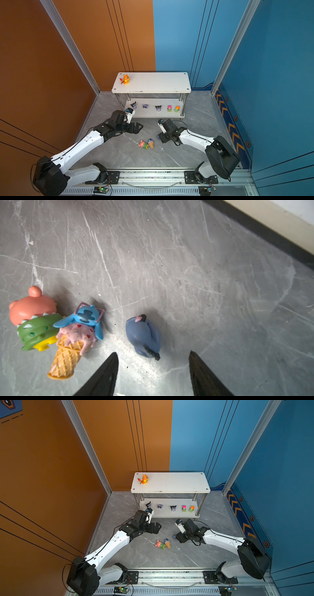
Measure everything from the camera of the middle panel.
does the gripper's pointing line pass within 5 cm of the cone @ <79, 330> No
Would the grey-blue donkey @ <144, 335> remain out ahead of the end effector after it moves 1 cm forward? Yes
After a 10 cm push forward along its pointing axis, is the end effector still shy of the pink bear @ <32, 308>? No
